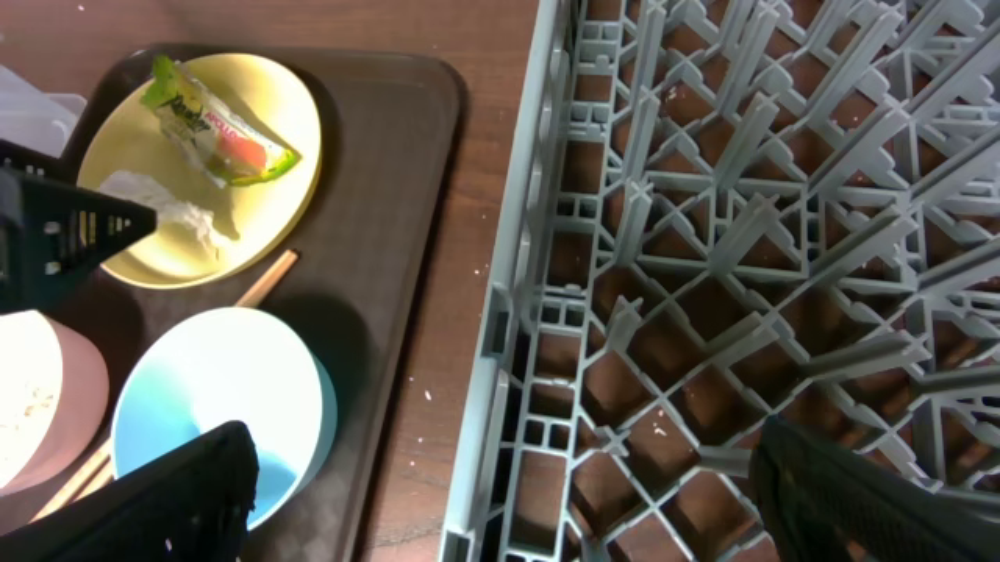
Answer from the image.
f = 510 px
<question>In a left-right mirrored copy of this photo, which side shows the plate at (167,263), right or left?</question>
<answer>right</answer>
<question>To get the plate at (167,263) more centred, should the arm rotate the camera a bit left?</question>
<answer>yes</answer>
